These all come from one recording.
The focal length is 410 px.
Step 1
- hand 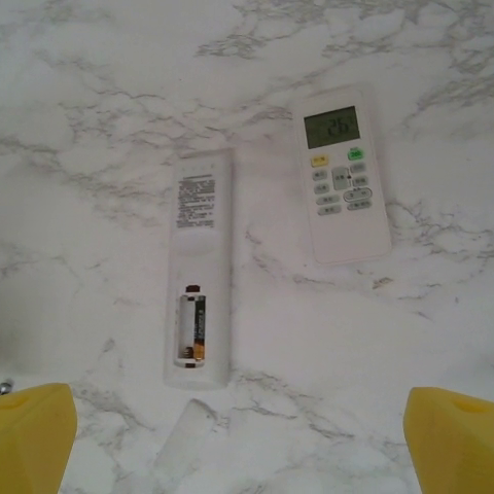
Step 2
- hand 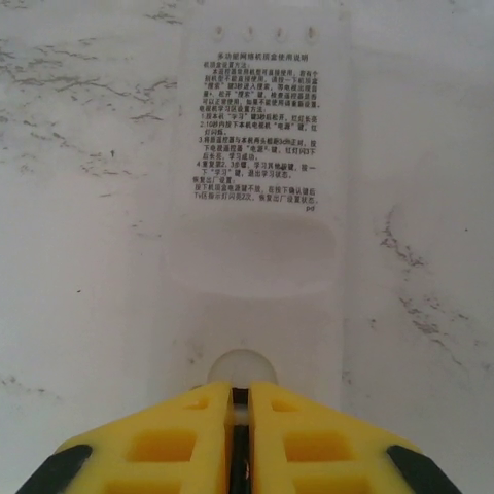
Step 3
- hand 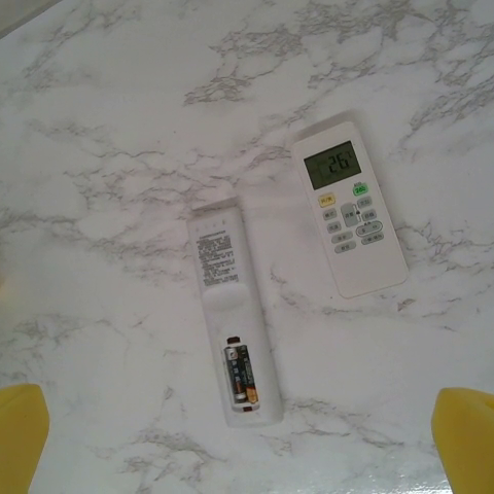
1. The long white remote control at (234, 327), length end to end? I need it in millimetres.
191
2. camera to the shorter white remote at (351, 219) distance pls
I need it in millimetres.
305
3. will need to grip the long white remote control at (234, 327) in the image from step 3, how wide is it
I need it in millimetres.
49
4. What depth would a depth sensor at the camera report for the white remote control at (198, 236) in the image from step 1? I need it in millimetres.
313
